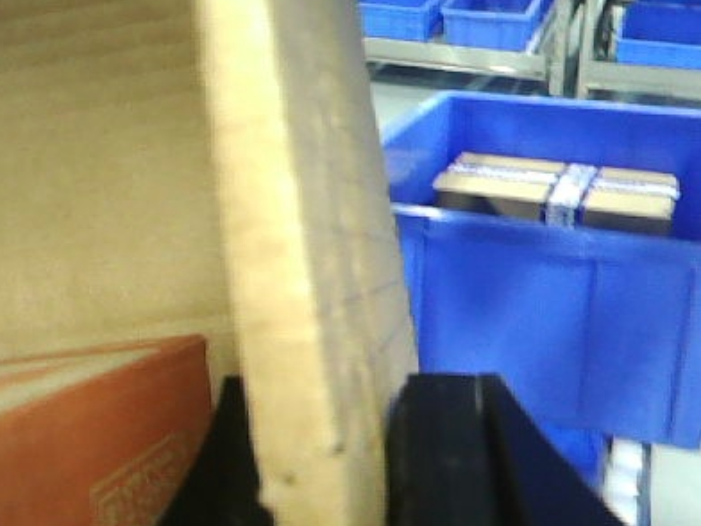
(1) I'm trying to figure out if the spot at pixel 362,281 or the blue bin near 576,265 is closer to the camera. Which? Answer in a sentence.
Solution: Of the blue bin near 576,265 and the spot at pixel 362,281, the one nearer the lens is the spot at pixel 362,281.
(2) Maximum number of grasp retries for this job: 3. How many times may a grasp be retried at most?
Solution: A grasp may be retried at most 3 times.
(3) what is distance of the spot at pixel 18,423 to the camera
Answer in a sentence.
Solution: The spot at pixel 18,423 sits 14.9 centimetres from the camera.
(4) For this image, determine the depth of the brown cardboard box near 42,122. Answer in a sentence.
Solution: From the viewpoint of this photo, the brown cardboard box near 42,122 is 27.7 centimetres away.
(5) From the camera, how far is the spot at pixel 660,349? Answer in a sentence.
Solution: Measured from the camera, the spot at pixel 660,349 is 67.3 centimetres away.
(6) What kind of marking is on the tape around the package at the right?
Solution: Dark print on white tape
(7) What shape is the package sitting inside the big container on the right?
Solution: Flat and rectangular
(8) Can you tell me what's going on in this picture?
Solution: A large tan object and something orange fill the left side up close, with dark gripper parts at the bottom and blue plastic bins behind, one holding a taped cardboard box.
